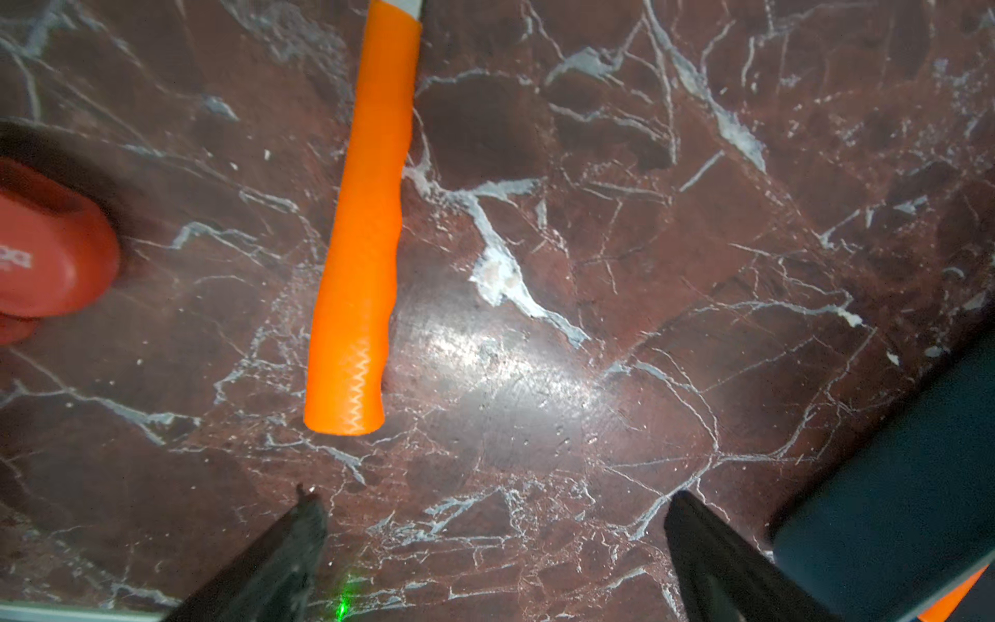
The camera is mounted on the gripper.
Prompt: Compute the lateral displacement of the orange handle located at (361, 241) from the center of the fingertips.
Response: Best guess: 4.7 centimetres left.

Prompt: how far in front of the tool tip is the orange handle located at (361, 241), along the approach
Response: 5.8 centimetres from the fingertips.

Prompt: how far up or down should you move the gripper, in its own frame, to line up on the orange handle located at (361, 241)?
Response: Go 5.3 centimetres up.

